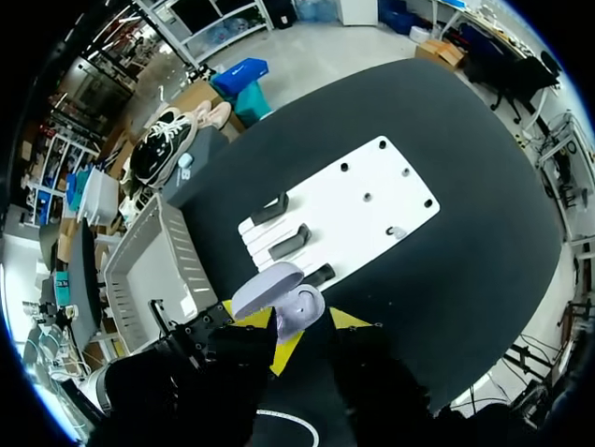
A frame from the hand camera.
> Say the depth of the point at (x=402, y=129). [cm] Just the number.
29.7
> How much extra distance from the camera does the point at (x=342, y=99) have compared with the point at (x=289, y=337) (cm)? Just the number.
23.7
> Next, the distance between the point at (x=415, y=176) and the point at (x=342, y=99). [cm] Just the number.
21.3
